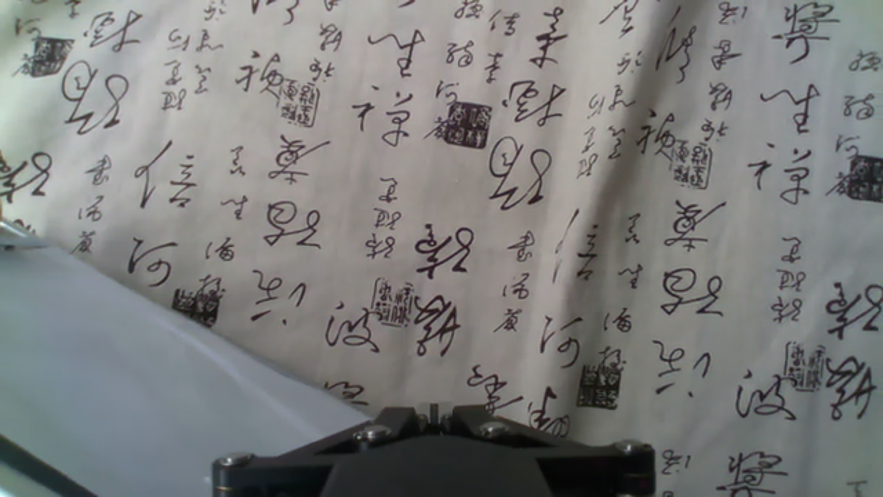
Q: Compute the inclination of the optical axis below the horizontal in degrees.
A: 87°
